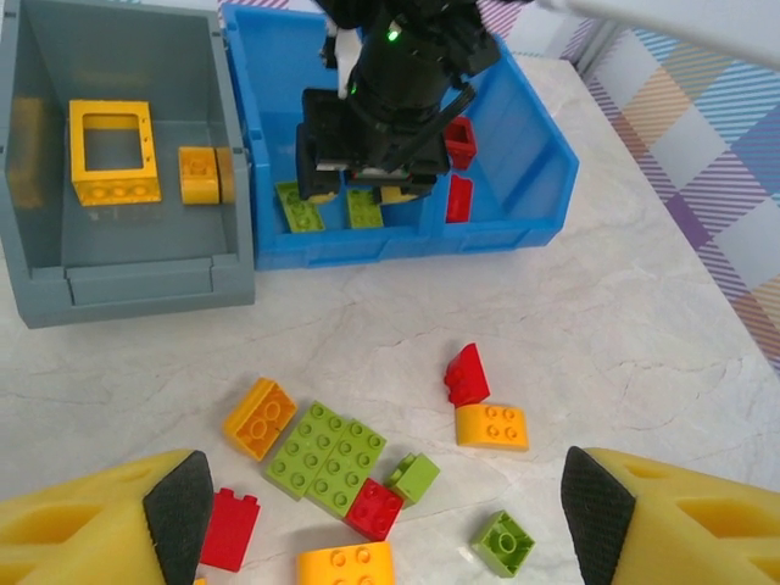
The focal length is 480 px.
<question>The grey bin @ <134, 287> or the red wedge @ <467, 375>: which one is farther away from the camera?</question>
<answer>the red wedge</answer>
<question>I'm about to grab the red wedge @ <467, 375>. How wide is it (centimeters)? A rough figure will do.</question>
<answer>4 centimeters</answer>
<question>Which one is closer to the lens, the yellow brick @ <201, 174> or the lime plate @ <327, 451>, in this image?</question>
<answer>the lime plate</answer>
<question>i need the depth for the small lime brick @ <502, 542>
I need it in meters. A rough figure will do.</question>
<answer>0.35 meters</answer>
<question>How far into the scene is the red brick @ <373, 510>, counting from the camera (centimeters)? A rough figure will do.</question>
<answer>33 centimeters</answer>
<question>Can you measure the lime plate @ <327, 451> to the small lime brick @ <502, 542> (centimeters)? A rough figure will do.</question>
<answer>15 centimeters</answer>
